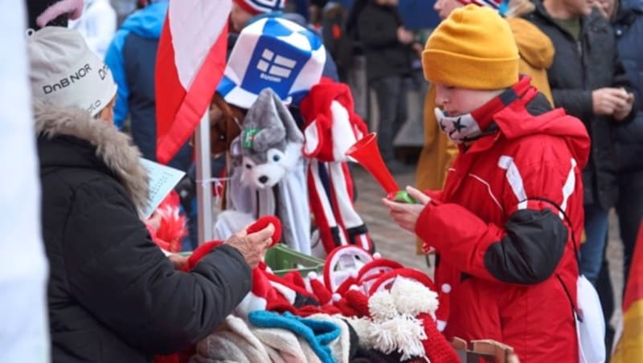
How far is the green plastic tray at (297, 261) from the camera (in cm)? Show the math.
Endpoints: (267, 251), (320, 272)
Physical span ≈ 21.6 cm
Span in the image = √((320 − 267)² + (272 − 251)²) = 57 px
Focal length ≈ 1110 px
Distance from the camera = focal length × physical span / span in the image = 1110 × 21.6 / 57 = 420.6 cm
